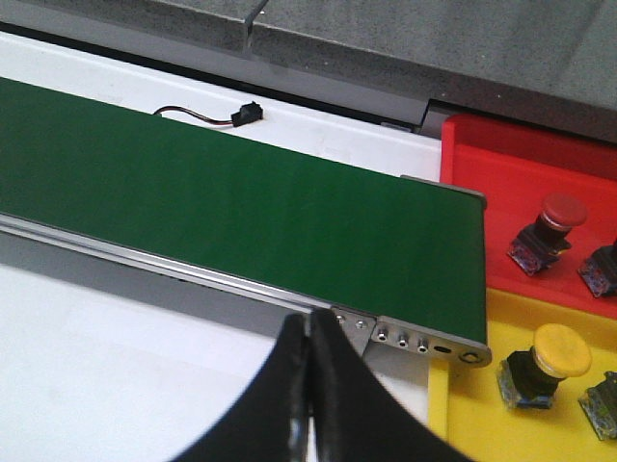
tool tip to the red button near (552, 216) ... 36.0 centimetres
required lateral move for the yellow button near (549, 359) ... right
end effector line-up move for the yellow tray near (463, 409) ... 11.5 centimetres to the right and 19.1 centimetres down
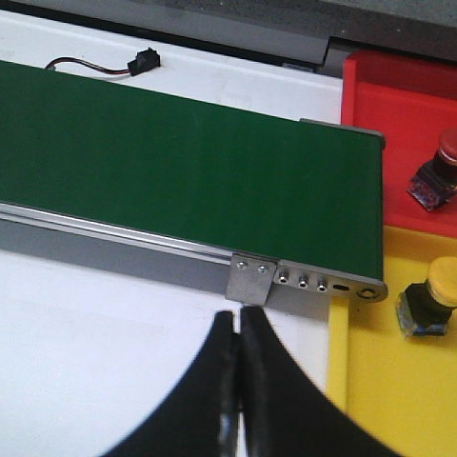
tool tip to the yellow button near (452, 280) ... 26.2 centimetres
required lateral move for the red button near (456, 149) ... right
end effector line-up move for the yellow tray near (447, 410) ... 15.2 centimetres to the right and 18.5 centimetres down
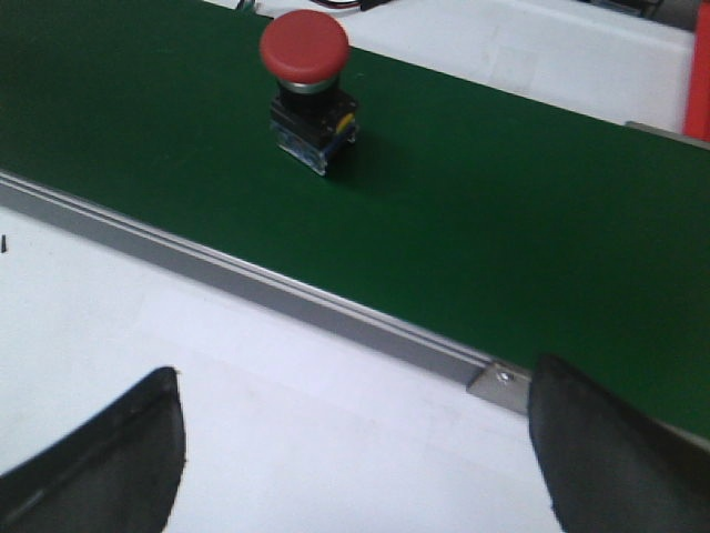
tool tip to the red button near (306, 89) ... 15.2 centimetres
